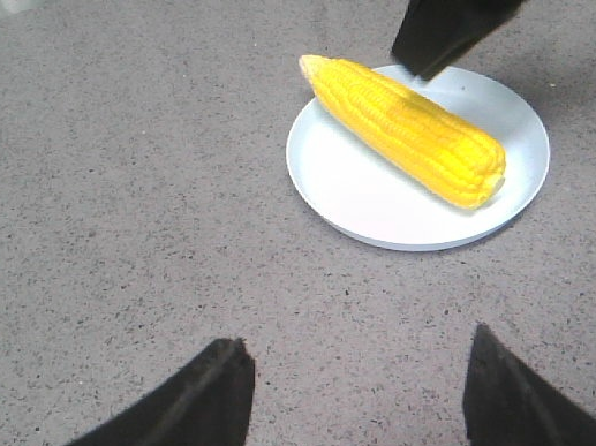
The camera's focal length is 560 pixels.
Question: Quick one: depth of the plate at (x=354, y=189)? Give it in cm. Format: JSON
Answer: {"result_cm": 40}

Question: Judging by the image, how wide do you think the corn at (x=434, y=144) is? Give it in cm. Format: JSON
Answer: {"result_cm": 5}

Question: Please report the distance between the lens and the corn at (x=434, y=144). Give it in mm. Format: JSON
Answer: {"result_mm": 361}

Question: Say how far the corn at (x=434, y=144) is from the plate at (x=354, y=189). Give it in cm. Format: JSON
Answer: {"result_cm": 7}

